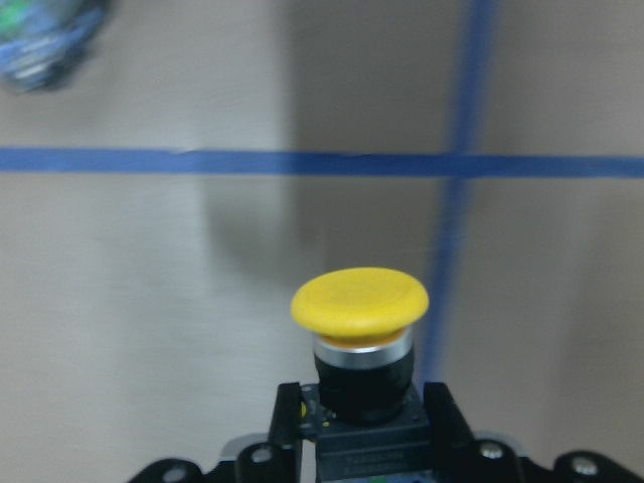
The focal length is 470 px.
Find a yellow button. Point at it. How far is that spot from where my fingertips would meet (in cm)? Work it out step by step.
Where the fingertips would meet: at (360, 410), depth ~ 16.0 cm
Yellow button: at (352, 302), depth ~ 13.4 cm
Forward = object depth - fingertip depth = 13.4 - 16.0 = -2.6 cm
Right of the fingertips ~ -0.4 cm
Down from the fingertips ~ -4.1 cm
Distance = sqrt(forward**2 + right**2 + down**2) = sqrt((-2.6)**2 + (-0.4)**2 + (-4.1)**2) = 4.9 cm
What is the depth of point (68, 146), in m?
0.200
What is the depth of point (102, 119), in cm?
19.8
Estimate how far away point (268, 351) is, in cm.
23.5
